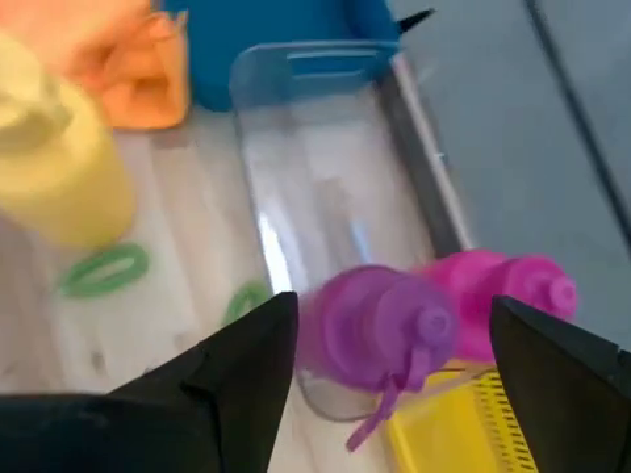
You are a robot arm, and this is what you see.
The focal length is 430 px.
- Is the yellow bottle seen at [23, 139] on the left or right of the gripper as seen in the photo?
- Left.
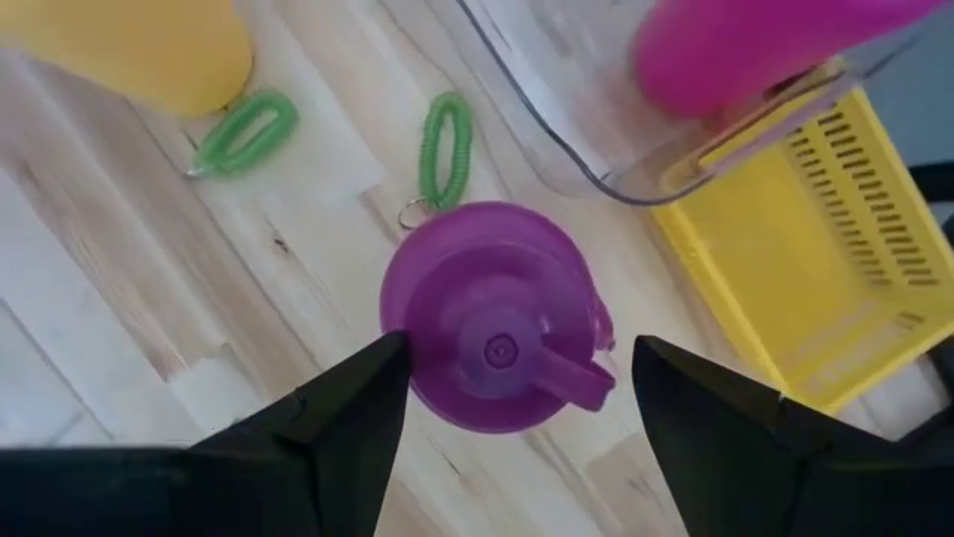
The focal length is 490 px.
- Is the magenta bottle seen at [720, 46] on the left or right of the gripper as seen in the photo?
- Right.
